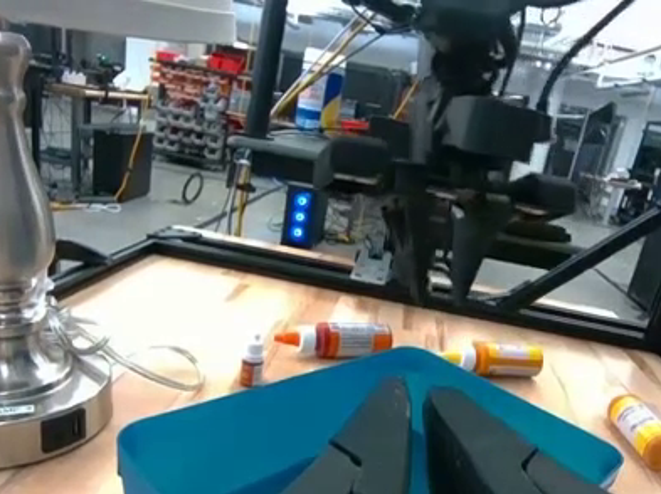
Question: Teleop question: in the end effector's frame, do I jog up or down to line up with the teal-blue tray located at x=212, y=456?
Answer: It's down in the gripper's frame.

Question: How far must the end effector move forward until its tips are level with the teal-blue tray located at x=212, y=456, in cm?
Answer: 18.5 cm from the fingertips.

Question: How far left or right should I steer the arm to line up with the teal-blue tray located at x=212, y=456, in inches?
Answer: 4.3 in to the left.

